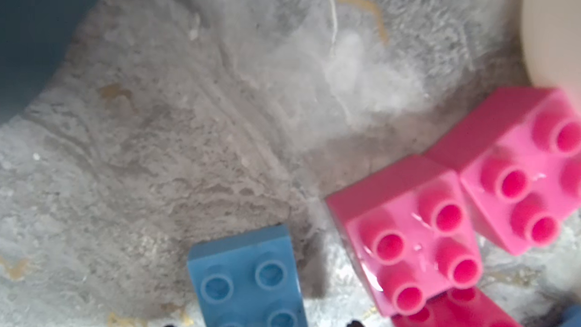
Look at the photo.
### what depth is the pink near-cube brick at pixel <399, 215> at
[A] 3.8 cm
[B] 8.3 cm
B

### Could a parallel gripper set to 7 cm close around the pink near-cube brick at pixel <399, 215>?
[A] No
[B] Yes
B

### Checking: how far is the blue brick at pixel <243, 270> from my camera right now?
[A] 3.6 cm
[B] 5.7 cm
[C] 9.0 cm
C

